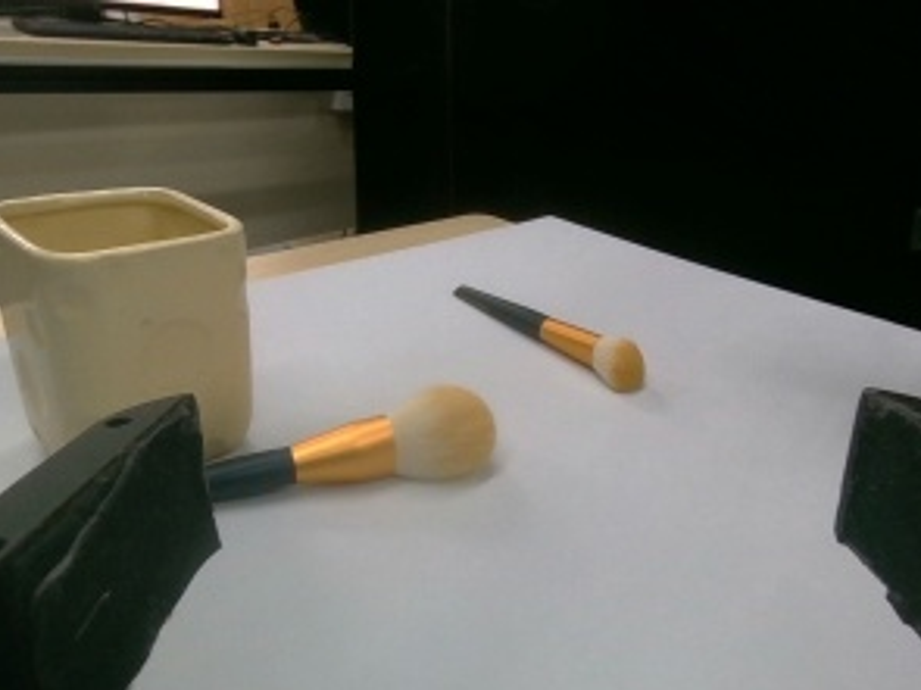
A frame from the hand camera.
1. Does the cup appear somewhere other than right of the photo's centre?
Yes
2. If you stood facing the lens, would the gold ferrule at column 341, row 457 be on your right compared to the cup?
No
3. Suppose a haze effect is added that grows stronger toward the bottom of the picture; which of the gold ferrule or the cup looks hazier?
The gold ferrule
